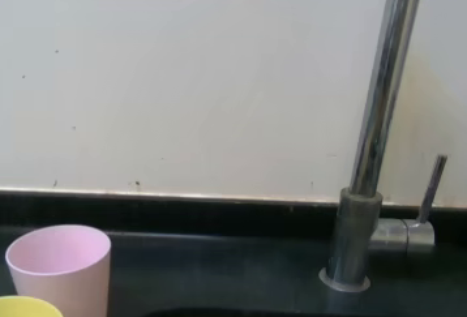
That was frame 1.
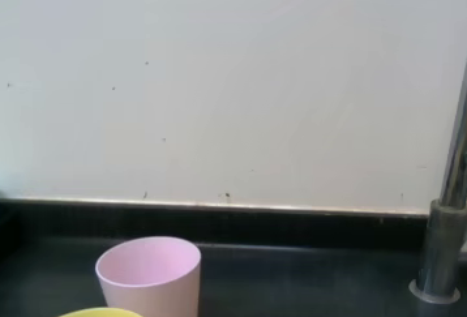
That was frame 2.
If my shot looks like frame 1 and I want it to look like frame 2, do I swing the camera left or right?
left
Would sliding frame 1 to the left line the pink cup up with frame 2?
no
